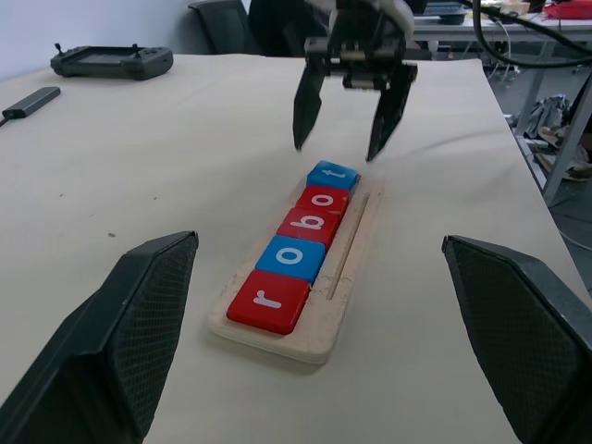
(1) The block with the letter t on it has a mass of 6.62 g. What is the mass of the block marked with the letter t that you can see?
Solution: The block marked with the letter t has a mass of 6.62 g.
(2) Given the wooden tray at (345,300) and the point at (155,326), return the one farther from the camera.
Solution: the wooden tray at (345,300)
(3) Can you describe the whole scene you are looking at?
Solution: A pale wooden tray holding a row of red and blue blocks that spell "robot" sits on a light-coloured table. My dark gripper fingers are at either side of the view, and another robot gripper points down at the far end of the tray. A black handheld device lies on the table at the back left, and there is another table and some clutter in the background.
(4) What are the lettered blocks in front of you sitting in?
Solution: A pale wooden tray.
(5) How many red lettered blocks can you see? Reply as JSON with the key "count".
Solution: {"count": 3}
